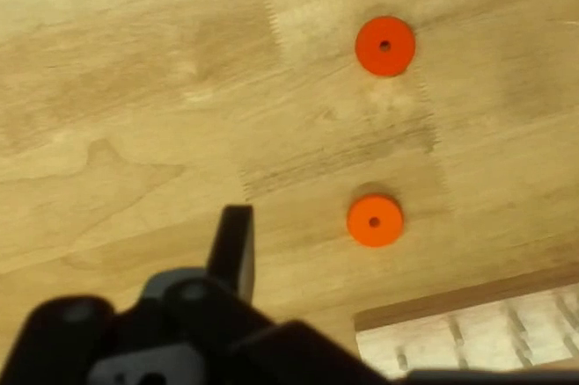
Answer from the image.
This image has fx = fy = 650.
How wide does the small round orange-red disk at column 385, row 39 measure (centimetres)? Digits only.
3.6
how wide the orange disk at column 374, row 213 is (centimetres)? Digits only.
3.6
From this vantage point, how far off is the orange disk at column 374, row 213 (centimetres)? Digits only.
41.8
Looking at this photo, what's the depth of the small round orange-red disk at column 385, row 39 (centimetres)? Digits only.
39.9
